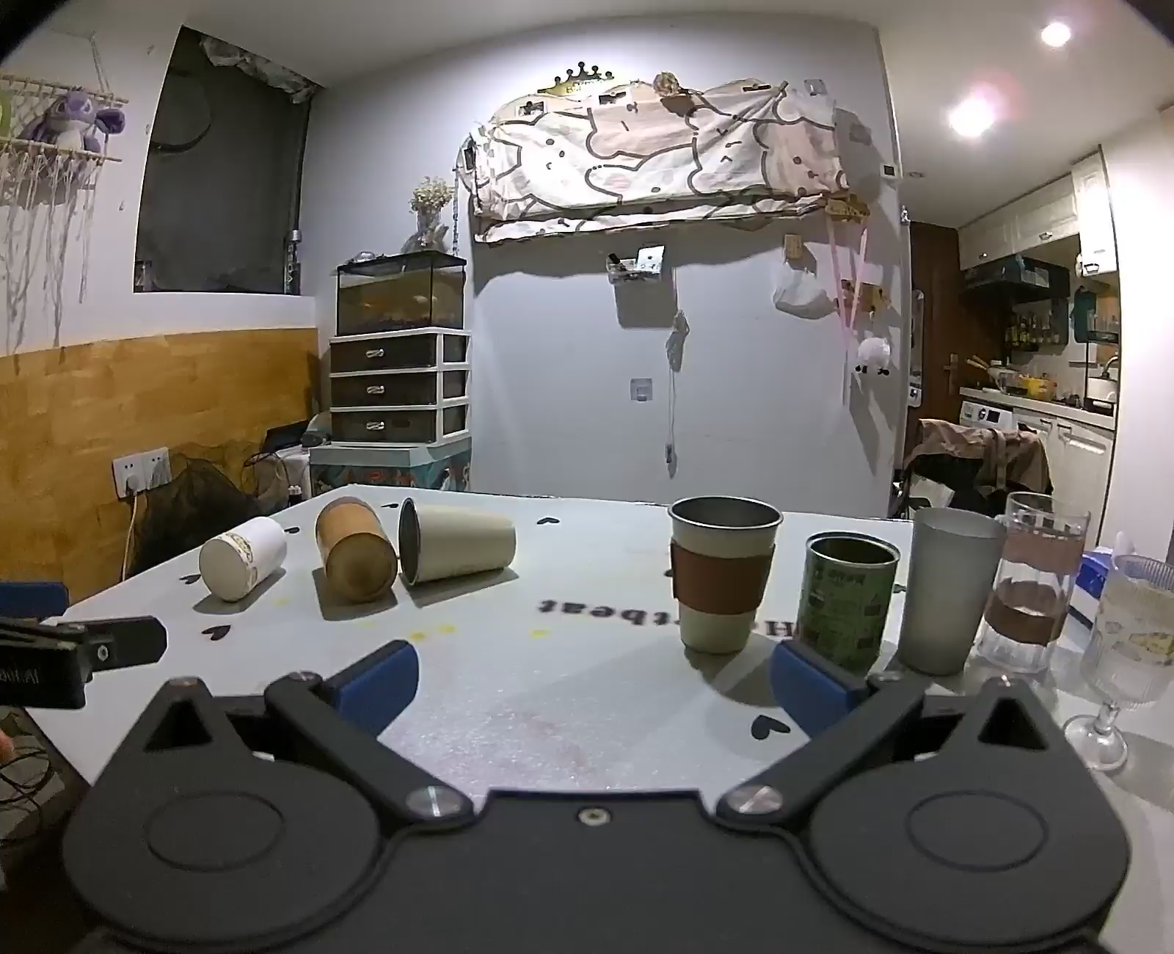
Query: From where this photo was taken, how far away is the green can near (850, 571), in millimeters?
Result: About 342 mm from the camera.
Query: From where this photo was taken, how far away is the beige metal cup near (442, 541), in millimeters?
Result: About 479 mm from the camera.
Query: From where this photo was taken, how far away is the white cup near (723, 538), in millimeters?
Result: About 353 mm from the camera.
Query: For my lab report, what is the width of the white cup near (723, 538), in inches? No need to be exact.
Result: Best guess: 3 in.
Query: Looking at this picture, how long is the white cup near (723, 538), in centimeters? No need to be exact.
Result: close to 12 cm
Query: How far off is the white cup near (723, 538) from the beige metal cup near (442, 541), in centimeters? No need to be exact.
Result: I'd say 26 cm.
